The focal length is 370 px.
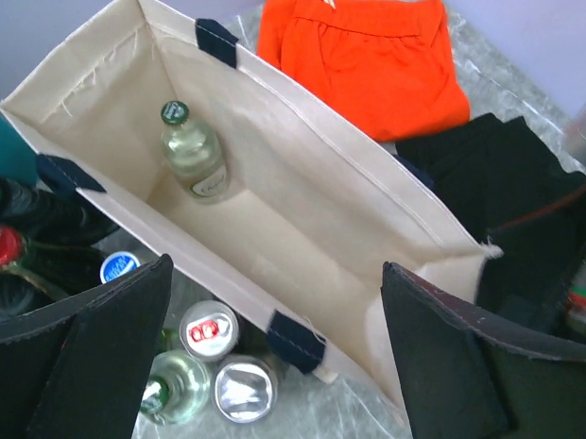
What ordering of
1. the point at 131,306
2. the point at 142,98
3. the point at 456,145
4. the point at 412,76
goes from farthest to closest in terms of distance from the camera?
1. the point at 412,76
2. the point at 456,145
3. the point at 142,98
4. the point at 131,306

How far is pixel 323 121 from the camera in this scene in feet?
0.889

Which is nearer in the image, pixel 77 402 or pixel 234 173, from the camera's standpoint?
pixel 77 402

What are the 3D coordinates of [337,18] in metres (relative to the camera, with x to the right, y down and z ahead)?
(0.072, -0.324, 0.595)

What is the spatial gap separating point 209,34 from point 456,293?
256 millimetres

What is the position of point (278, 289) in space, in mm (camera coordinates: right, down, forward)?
(-19, 89, 468)

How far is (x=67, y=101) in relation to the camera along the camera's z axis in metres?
0.280

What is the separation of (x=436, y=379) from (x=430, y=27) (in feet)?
2.152

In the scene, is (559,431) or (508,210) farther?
(508,210)

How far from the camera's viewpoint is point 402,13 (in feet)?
2.008

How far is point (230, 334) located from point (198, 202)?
0.739 ft

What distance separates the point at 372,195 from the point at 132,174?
0.273m

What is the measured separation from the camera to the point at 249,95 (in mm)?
316

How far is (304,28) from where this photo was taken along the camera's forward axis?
57.8 centimetres

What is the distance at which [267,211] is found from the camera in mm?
505

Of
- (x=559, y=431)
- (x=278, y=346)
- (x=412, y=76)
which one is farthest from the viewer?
(x=412, y=76)

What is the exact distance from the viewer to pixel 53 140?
0.925 ft

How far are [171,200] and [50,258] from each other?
237 millimetres

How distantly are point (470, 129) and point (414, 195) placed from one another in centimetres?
33.7

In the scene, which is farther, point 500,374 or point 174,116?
point 174,116

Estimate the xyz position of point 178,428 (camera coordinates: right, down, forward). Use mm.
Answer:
(-131, 238, 413)

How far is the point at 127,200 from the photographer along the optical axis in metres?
0.296

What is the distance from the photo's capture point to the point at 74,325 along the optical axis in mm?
83
